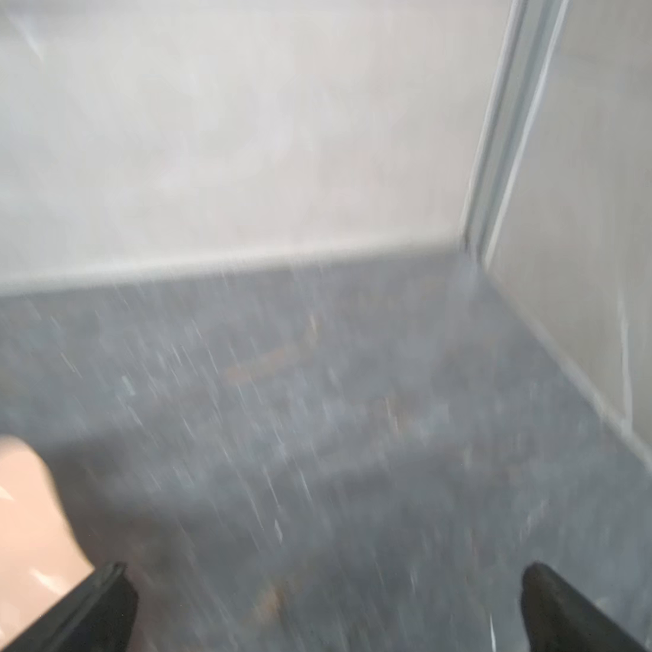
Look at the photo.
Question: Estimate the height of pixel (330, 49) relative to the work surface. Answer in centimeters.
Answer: 21.0 cm

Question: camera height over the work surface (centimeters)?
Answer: 25.9 cm

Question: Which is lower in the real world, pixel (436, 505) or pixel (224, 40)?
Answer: pixel (436, 505)

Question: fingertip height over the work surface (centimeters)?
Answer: 15.9 cm

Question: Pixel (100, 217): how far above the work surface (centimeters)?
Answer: 7.9 cm

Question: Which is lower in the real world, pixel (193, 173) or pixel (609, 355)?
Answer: pixel (609, 355)

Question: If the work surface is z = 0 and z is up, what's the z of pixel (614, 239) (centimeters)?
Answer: 9.9 cm

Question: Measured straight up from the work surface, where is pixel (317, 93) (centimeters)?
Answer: 17.6 cm

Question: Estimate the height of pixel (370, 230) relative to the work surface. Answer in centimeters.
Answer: 3.7 cm

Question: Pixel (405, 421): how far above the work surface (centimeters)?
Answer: 0.0 cm

